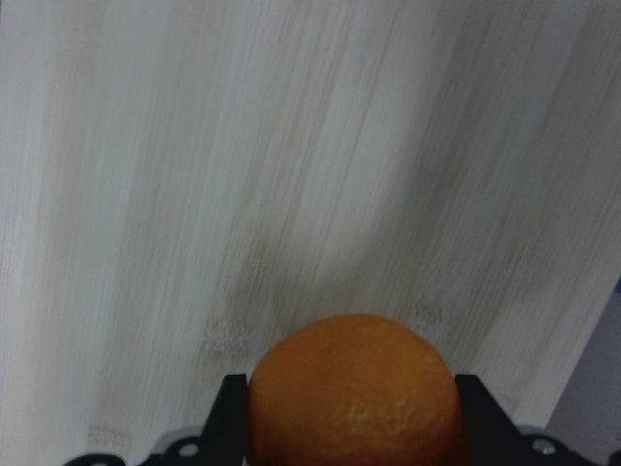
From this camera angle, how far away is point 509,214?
0.519 ft

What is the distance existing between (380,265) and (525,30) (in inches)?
3.54

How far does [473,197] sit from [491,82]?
0.126ft

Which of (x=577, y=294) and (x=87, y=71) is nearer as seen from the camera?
(x=87, y=71)

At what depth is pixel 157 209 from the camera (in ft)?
0.52

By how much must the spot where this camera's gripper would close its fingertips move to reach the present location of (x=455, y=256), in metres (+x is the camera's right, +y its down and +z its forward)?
(0.039, -0.050, 0.002)

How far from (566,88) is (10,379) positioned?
9.09 inches

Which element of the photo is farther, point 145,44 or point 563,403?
point 563,403

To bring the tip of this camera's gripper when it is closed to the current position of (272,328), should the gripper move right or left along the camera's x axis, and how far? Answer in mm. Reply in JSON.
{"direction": "left", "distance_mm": 28}

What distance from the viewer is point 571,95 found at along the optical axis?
0.484 feet

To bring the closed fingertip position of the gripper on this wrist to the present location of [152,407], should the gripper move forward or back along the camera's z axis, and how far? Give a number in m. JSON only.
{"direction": "forward", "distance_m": 0.019}

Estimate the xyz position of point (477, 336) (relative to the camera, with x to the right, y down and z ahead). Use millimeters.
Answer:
(62, 40, 171)

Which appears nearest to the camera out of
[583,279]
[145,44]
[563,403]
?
[145,44]

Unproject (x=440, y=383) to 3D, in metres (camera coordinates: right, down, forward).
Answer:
(0.036, 0.044, 0.129)

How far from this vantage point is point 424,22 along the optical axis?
141 mm

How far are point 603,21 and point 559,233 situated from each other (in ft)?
0.23

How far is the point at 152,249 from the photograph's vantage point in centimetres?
16.2

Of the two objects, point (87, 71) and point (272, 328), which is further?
point (272, 328)

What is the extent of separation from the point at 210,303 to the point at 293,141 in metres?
0.07

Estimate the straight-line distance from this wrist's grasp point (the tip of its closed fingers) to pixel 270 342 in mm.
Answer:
35

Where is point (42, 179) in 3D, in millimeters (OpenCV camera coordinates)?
(-95, -18, 156)

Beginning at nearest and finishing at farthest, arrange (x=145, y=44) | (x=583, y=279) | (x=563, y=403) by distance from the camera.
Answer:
(x=145, y=44), (x=583, y=279), (x=563, y=403)

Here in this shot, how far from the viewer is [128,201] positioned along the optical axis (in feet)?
0.52

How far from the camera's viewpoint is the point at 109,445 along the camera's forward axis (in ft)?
0.60

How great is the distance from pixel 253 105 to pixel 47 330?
0.12 metres

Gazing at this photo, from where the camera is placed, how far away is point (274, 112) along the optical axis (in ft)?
0.49

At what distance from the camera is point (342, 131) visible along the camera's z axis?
150mm
